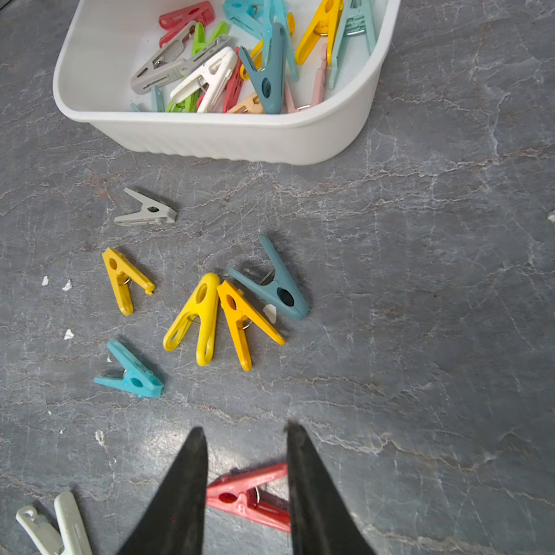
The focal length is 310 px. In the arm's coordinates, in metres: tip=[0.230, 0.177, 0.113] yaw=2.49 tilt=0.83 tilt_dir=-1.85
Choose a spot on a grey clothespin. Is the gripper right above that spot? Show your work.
Grey clothespin: pixel (155, 212)
Spot straight below the gripper: (306, 409)
Error right in the picture ≈ -0.109 m
Error up in the picture ≈ 0.133 m
Picture right, in the arm's axes = (cos(yaw), sin(yaw)) = (cos(2.49), sin(2.49)) = (-0.795, 0.606)
Picture up, in the arm's axes = (-sin(yaw), cos(yaw)) = (-0.606, -0.795)
Move = error right × picture right + error up × picture up = -0.109 × (-0.795, 0.606) + 0.133 × (-0.606, -0.795) = (0.006, -0.172) m
New position = tip + move = (0.230, 0.177) + (0.006, -0.172) = (0.236, 0.005) m
Distance to move = √(0.006² + (-0.172)²) = 0.172 m
Lined up (within 0.02 m)? 0.172 ≥ 0.02, so no
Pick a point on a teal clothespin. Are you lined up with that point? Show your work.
Teal clothespin: pixel (281, 293)
Spot straight below the gripper: (306, 409)
Error right in the picture ≈ -0.010 m
Error up in the picture ≈ 0.066 m
Picture right, in the arm's axes = (cos(yaw), sin(yaw)) = (cos(2.49), sin(2.49)) = (-0.795, 0.606)
Picture up, in the arm's axes = (-sin(yaw), cos(yaw)) = (-0.606, -0.795)
Move = error right × picture right + error up × picture up = -0.010 × (-0.795, 0.606) + 0.066 × (-0.606, -0.795) = (-0.032, -0.059) m
New position = tip + move = (0.230, 0.177) + (-0.032, -0.059) = (0.198, 0.118) m
Distance to move = √((-0.032)² + (-0.059)²) = 0.067 m
Lined up (within 0.02 m)? 0.067 ≥ 0.02, so no
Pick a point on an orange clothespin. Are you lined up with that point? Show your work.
Orange clothespin: pixel (121, 270)
Spot straight below the gripper: (306, 409)
Error right in the picture ≈ -0.138 m
Error up in the picture ≈ 0.092 m
Picture right, in the arm's axes = (cos(yaw), sin(yaw)) = (cos(2.49), sin(2.49)) = (-0.795, 0.606)
Picture up, in the arm's axes = (-sin(yaw), cos(yaw)) = (-0.606, -0.795)
Move = error right × picture right + error up × picture up = -0.138 × (-0.795, 0.606) + 0.092 × (-0.606, -0.795) = (0.054, -0.157) m
New position = tip + move = (0.230, 0.177) + (0.054, -0.157) = (0.284, 0.020) m
Distance to move = √(0.054² + (-0.157)²) = 0.166 m
Lined up (within 0.02 m)? 0.166 ≥ 0.02, so no
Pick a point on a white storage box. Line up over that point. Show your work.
White storage box: pixel (115, 31)
Spot straight below the gripper: (306, 409)
Error right in the picture ≈ -0.142 m
Error up in the picture ≈ 0.287 m
Picture right, in the arm's axes = (cos(yaw), sin(yaw)) = (cos(2.49), sin(2.49)) = (-0.795, 0.606)
Picture up, in the arm's axes = (-sin(yaw), cos(yaw)) = (-0.606, -0.795)
Move = error right × picture right + error up × picture up = -0.142 × (-0.795, 0.606) + 0.287 × (-0.606, -0.795) = (-0.061, -0.314) m
New position = tip + move = (0.230, 0.177) + (-0.061, -0.314) = (0.169, -0.137) m
Distance to move = √((-0.061)² + (-0.314)²) = 0.320 m
Already lined up (within 0.02 m)? 0.320 ≥ 0.02, so no
